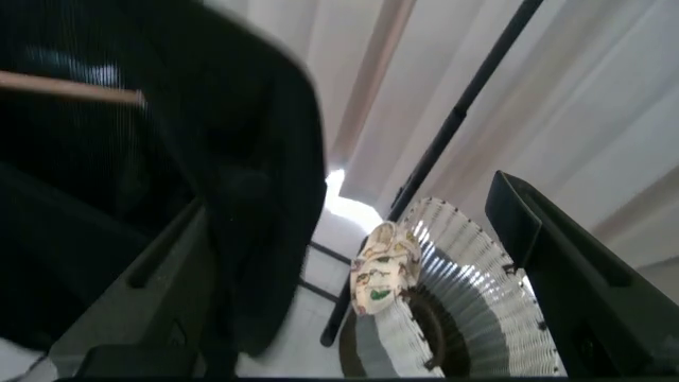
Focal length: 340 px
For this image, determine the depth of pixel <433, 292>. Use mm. 995mm
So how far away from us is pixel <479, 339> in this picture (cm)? 90.3cm
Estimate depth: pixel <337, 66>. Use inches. 37.6in
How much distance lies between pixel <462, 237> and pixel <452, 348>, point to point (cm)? 36.3cm
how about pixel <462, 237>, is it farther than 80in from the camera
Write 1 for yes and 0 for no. 0
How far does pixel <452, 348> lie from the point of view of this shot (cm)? 97.5cm
